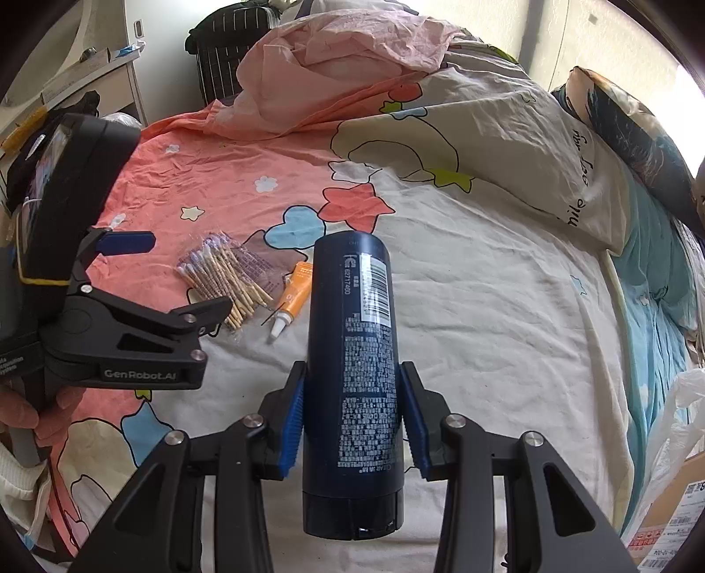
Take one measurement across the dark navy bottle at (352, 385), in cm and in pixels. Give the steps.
Real size ≈ 3.6 cm
Opposite edges: (304, 385), (396, 385)
Size in the image = 396 - 304 = 92 px
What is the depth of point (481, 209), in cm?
28.4
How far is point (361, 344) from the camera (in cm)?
10.2
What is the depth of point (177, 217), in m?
0.261
